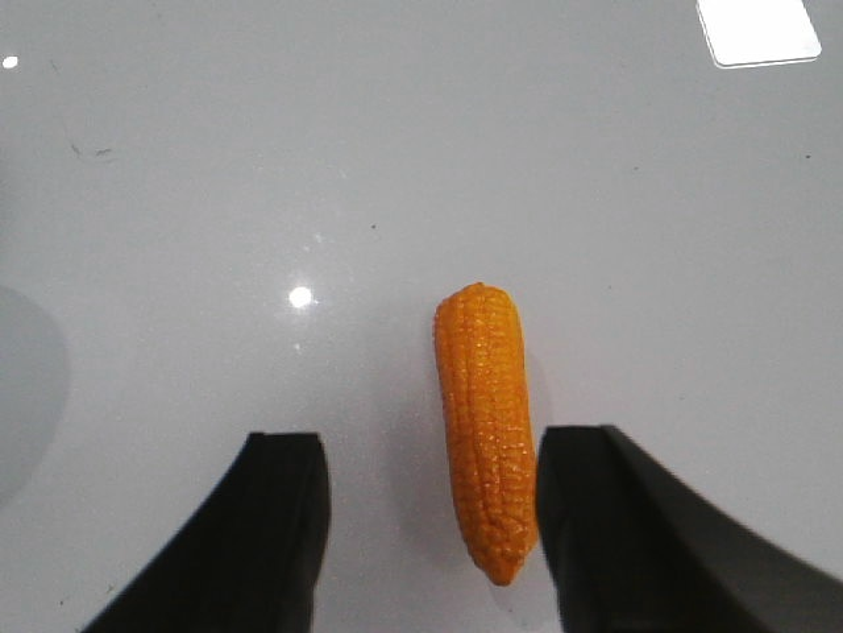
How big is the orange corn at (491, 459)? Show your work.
Physical size ~ 13.6 cm
Edges: (472, 284), (506, 586)
Apparent size = sqrt((506 - 472)**2 + (586 - 284)**2) = 304 px
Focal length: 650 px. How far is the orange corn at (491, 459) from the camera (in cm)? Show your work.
Distance = focal length * physical size / apparent size = 650 * 13.6 / 304 = 29.1 cm
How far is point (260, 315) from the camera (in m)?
0.371
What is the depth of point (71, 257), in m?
0.403
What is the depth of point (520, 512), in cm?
26.4
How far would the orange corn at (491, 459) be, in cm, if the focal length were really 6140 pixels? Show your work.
Distance = focal length * physical size / apparent size = 6140 * 13.6 / 304 = 274.7 cm
